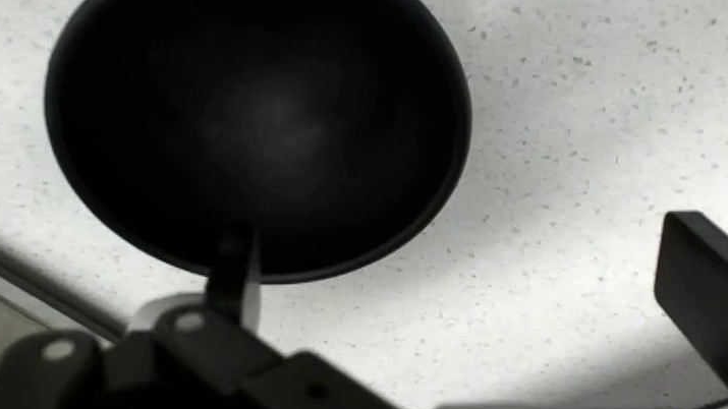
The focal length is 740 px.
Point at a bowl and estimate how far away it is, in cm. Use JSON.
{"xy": [272, 119], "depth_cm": 26.5}
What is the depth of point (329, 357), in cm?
38.4
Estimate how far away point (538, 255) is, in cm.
33.4
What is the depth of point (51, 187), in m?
0.31
